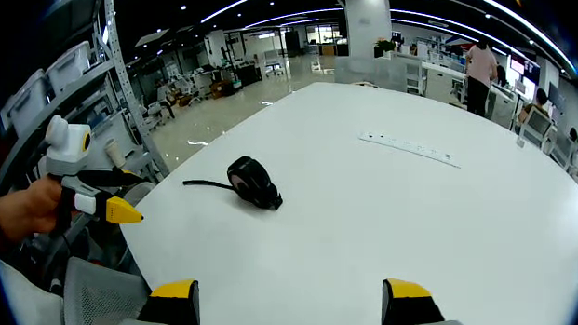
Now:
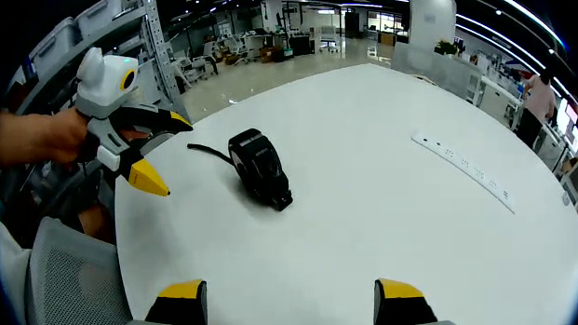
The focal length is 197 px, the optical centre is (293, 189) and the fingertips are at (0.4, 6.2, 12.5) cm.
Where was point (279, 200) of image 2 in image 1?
[274, 202]
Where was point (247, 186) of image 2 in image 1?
[248, 199]
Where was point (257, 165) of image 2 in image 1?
[255, 180]
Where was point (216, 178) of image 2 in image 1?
[220, 202]
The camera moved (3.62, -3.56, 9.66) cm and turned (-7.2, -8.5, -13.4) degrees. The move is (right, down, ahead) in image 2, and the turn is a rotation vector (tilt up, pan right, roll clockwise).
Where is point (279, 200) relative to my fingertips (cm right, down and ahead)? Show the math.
Match in image 1: (274, 202)
Lens distortion: small
With the camera's turn undone = (274, 202) rotated by (7.2, 8.5, 13.4) degrees = (303, 176)
Parallax in x = 303 - 279 = 24 px
Pixels from centre = 303 - 293 = 10 px
Depth = (focal length * move right - pixels from centre * move ahead) / parallax = (197 * 3.62 - 10 * 9.66) / 24 = (713.14 - 96.6) / 24 = 616.54 / 24 = 25.7 cm
Right of the camera = (x - centre x) * depth / focal length = (279 - 293) * 25.7 / 197 = -1.8 cm
Down from the camera = (y - centre y) * depth / focal length = (200 - 189) * 25.7 / 197 = 1.4 cm
From the fingertips = (right, down, depth) - fingertips = (-1.8, 1.4, 25.7) - (0.4, 6.2, 12.5) = (-2.2, -4.8, 13.2) cm
Between the fingers? no
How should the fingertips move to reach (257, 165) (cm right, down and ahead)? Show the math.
Match in image 1: (255, 180)
Lens distortion: small
With the camera's turn undone = (255, 180) rotated by (7.2, 8.5, 13.4) degrees = (290, 150)
Parallax in x = 290 - 257 = 33 px
Pixels from centre = 290 - 293 = -3 px
Depth = (focal length * move right - pixels from centre * move ahead) / parallax = (197 * 3.62 - (-3) * 9.66) / 33 = (713.14 - (-28.98)) / 33 = 742.12 / 33 = 22.5 cm
Right of the camera = (x - centre x) * depth / focal length = (257 - 293) * 22.5 / 197 = -4.1 cm
Down from the camera = (y - centre y) * depth / focal length = (165 - 189) * 22.5 / 197 = -2.7 cm
From the fingertips = (right, down, depth) - fingertips = (-4.1, -2.7, 22.5) - (0.4, 6.2, 12.5) = (-4.5, -8.9, 10.0) cm
Between the fingers? no
